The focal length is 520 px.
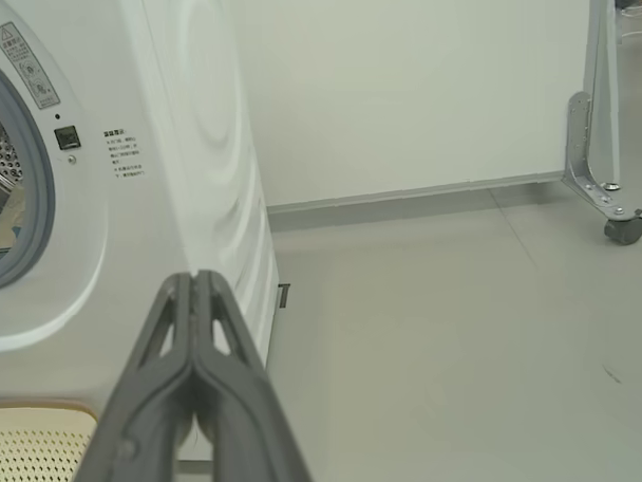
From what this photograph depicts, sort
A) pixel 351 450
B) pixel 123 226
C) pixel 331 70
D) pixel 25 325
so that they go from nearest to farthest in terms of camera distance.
pixel 123 226 → pixel 25 325 → pixel 351 450 → pixel 331 70

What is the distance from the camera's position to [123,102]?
1.332 feet

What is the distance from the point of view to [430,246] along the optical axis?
3.546 ft

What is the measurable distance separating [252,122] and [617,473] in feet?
2.562

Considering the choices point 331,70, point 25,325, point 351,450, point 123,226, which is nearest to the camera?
point 123,226

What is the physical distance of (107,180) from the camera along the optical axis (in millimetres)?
442

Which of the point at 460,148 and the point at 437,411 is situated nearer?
the point at 437,411

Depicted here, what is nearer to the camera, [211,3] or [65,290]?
[65,290]

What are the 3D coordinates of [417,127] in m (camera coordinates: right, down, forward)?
(0.182, -0.223, 1.080)

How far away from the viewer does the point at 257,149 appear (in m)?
1.083

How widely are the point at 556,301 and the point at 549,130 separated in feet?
1.202

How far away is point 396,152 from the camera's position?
43.39 inches

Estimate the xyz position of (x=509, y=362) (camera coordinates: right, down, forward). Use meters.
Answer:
(0.250, 0.164, 0.794)

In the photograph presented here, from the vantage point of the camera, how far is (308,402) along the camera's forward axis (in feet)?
2.464

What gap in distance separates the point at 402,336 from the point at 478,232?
0.354 m

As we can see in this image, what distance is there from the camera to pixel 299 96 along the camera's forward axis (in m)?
1.034

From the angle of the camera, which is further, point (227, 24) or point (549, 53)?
point (549, 53)

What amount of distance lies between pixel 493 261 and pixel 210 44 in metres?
0.651

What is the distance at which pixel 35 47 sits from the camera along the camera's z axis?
15.43 inches

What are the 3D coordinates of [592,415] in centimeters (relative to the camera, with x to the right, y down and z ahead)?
(31.5, 20.6, 70.7)

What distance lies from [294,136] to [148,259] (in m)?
0.645

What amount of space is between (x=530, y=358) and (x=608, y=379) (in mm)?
89

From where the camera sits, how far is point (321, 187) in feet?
3.720
